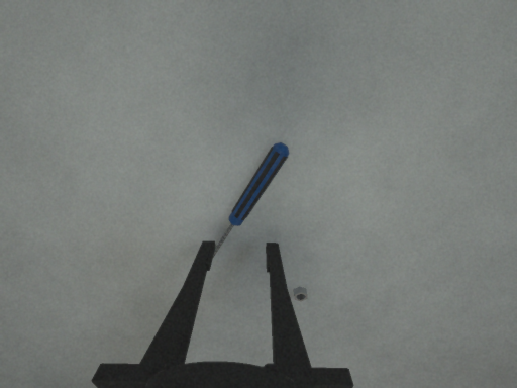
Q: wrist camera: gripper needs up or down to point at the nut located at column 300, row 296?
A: Shift down, then it points at the nut located at column 300, row 296.
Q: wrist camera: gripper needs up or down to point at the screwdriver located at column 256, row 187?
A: Shift up, then it points at the screwdriver located at column 256, row 187.
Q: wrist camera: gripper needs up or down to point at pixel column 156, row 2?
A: Shift up, then it points at pixel column 156, row 2.
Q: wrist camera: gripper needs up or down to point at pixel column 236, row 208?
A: Shift up, then it points at pixel column 236, row 208.
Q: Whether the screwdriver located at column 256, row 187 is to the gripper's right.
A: yes
